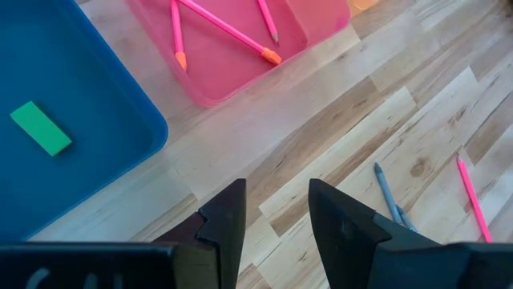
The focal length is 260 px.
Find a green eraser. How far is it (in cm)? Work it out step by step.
Position in the image: (42, 128)
Edge pixels: (20, 108), (63, 150)
Size in the image = √((63 - 20)² + (150 - 108)²) = 60 px
Physical size ≈ 4.9 cm
Distance = focal length × physical size / size in the image = 260 × 4.9 / 60 = 21.2 cm
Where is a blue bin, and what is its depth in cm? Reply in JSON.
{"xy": [72, 95], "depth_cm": 23.7}
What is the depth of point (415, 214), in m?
0.359
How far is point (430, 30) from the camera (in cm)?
39.9
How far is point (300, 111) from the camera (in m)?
0.313
